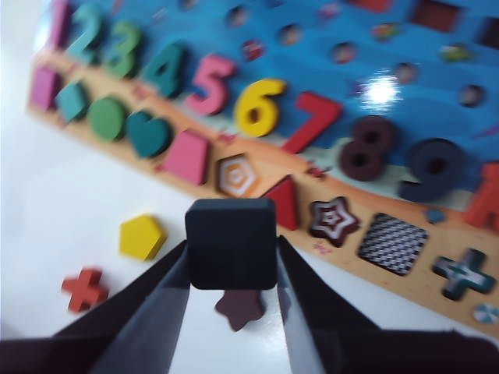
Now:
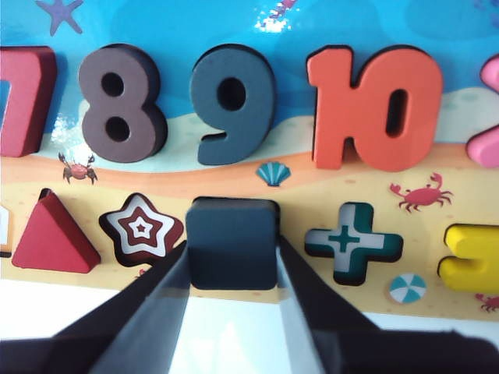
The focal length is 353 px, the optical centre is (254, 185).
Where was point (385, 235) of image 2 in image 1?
[486, 277]
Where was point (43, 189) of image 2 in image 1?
[288, 174]
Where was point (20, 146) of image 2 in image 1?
[298, 148]
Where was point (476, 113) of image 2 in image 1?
out of view
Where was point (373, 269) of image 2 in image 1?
[469, 294]
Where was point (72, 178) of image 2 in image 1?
[308, 175]
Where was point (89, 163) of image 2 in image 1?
[325, 170]
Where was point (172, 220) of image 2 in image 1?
[354, 220]
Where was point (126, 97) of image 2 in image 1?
[375, 146]
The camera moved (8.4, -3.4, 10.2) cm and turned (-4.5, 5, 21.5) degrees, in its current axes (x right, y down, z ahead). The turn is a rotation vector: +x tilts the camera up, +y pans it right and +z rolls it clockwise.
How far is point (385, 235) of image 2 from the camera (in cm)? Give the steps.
Match in image 1: (486, 277)
Lens distortion: small
With the camera's turn undone = (486, 277) rotated by (4.5, -5, -21.5) degrees = (454, 165)
Shift in y = 165 − 235 = -70 px
Pixels from centre = 165 − 185 = -20 px
Depth = (focal length × move down − pixels from centre × move ahead) / shift = (353 × (-3.4) − (-20) × 10.2) / (-70) = (-1200.2 − (-204)) / (-70) = -996.2 / (-70) = 14.2 cm
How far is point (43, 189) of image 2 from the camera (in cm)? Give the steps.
Match in image 1: (288, 174)
Lens distortion: small
With the camera's turn undone = (288, 174) rotated by (4.5, -5, -21.5) degrees = (246, 141)
Shift in x = 246 − 43 = 203 px
Pixels from centre = 246 − 254 = -8 px
Depth = (focal length × move right − pixels from centre × move ahead) / shift = (353 × 8.4 − (-8) × 10.2) / 203 = (2965.2 − (-81.6)) / 203 = 3046.8 / 203 = 15.0 cm
